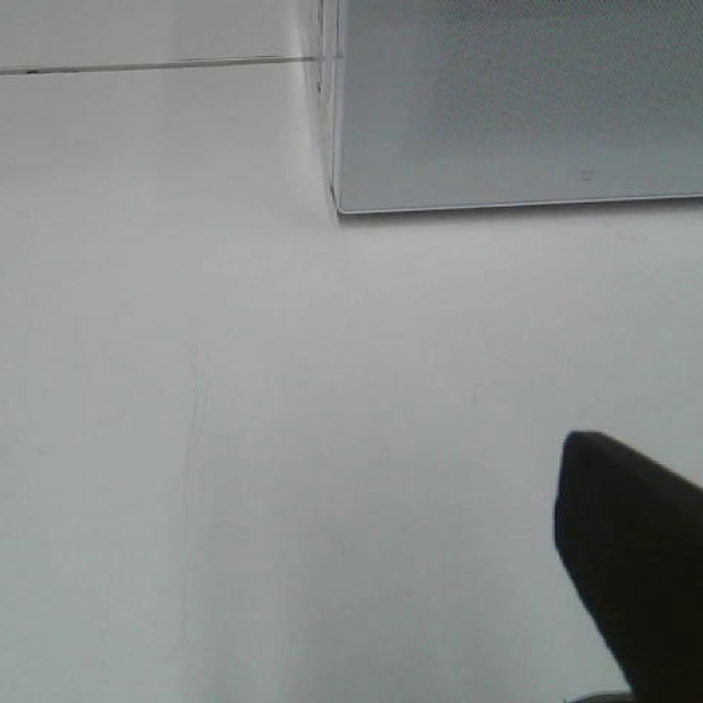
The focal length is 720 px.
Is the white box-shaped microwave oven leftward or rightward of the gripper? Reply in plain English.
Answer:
My answer: right.
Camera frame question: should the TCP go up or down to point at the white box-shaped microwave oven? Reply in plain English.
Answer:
The gripper should go up.
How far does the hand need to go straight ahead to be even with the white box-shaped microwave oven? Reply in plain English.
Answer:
The white box-shaped microwave oven: 14.9 inches.
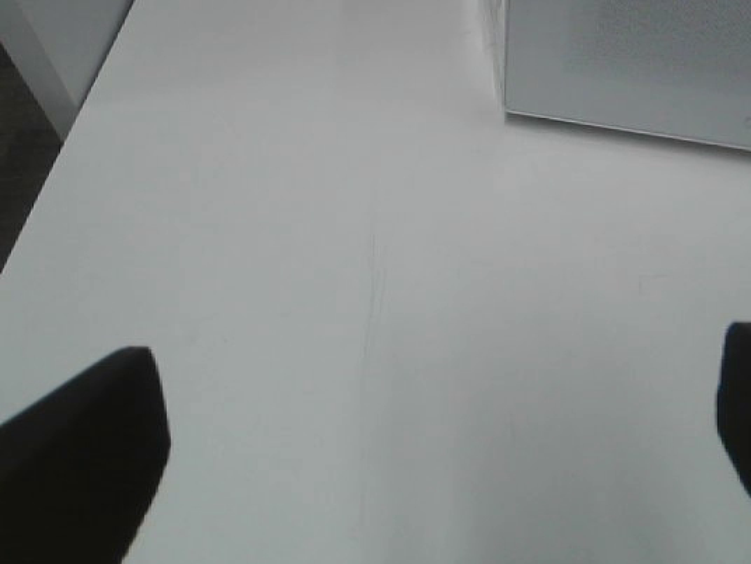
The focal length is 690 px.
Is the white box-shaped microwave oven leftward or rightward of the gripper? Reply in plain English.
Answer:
My answer: right.
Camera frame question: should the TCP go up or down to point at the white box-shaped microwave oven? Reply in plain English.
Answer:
The gripper should go up.
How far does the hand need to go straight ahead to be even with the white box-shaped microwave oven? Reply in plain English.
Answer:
The white box-shaped microwave oven: 13.1 inches.
